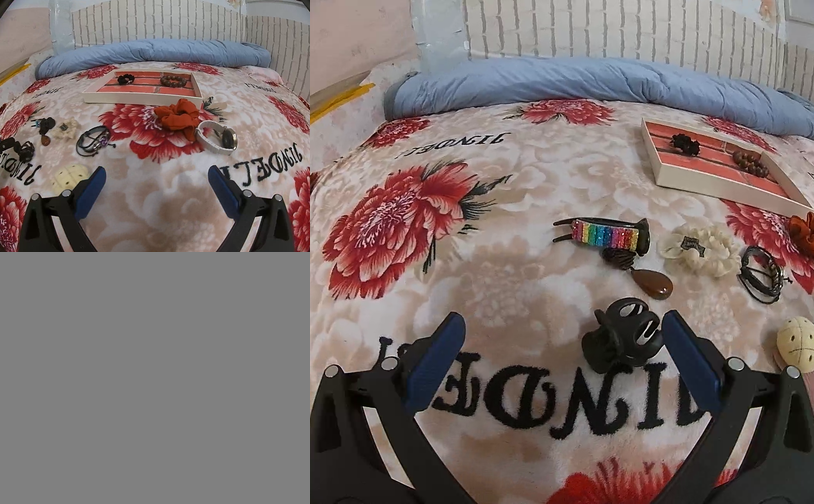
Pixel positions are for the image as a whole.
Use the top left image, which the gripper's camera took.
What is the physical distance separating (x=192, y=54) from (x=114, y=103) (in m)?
0.660

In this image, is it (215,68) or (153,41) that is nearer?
(215,68)

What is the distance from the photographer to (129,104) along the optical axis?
1.060 feet

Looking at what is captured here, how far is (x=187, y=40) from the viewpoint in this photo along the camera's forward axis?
0.799 m

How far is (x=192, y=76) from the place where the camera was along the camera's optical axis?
447 millimetres

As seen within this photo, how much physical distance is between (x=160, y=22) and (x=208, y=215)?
1320mm

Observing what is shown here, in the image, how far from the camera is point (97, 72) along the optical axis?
1.988ft

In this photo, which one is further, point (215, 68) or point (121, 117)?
point (215, 68)

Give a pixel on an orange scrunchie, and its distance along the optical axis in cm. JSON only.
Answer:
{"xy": [177, 116], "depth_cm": 22.3}

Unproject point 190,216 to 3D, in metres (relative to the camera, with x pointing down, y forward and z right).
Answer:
(0.106, 0.120, 0.042)

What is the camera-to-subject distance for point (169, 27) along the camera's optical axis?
3.052 ft

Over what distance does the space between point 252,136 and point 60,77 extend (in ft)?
3.483

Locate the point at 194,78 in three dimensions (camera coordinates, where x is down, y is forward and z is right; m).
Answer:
(-0.164, 0.408, 0.135)

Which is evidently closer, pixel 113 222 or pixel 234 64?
pixel 113 222

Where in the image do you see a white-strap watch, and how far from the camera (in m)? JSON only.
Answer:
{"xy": [217, 139], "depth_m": 0.229}

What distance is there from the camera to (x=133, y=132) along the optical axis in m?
0.244

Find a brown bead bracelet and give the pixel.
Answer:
(173,82)

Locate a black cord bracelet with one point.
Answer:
[93, 140]

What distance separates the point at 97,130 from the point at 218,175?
22.9 cm

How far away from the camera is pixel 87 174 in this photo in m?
0.142

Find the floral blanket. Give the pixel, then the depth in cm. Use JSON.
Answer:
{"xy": [176, 201], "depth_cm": 13.9}

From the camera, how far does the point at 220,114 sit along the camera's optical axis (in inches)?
11.62

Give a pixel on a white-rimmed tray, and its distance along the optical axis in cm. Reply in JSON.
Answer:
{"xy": [143, 100], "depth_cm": 31.0}
